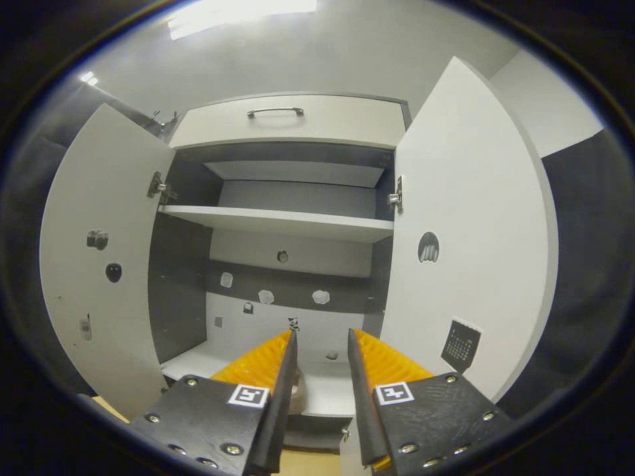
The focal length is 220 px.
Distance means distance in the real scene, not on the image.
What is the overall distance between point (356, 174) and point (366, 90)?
1.057m

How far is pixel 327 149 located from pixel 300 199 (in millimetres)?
263

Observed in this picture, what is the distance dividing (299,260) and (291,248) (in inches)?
1.73

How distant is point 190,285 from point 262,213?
1.207 feet

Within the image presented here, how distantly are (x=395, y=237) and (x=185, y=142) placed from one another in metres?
0.501

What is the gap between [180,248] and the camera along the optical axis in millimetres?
474

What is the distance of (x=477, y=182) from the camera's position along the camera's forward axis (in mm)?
133

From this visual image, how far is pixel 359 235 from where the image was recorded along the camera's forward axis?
455 mm

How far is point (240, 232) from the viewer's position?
63.4cm

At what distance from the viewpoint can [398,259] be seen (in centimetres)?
30.5

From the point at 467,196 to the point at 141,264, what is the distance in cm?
53.6

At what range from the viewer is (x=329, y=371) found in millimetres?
512

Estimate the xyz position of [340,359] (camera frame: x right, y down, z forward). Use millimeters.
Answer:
(69, 415, 546)

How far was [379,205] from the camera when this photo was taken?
0.546 m

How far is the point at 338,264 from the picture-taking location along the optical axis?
59.6 cm

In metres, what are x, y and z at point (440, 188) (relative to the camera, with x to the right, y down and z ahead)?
(0.132, -0.062, 0.198)

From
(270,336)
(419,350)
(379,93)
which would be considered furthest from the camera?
(379,93)

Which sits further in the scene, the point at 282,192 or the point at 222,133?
the point at 282,192

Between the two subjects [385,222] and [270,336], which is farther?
[270,336]

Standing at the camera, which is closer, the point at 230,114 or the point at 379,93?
the point at 230,114

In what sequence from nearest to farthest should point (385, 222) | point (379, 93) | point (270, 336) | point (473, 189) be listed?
point (473, 189) < point (385, 222) < point (270, 336) < point (379, 93)

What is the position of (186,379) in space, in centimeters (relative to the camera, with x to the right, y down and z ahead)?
(-5.9, 7.0, 6.0)

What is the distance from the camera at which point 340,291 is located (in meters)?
0.582
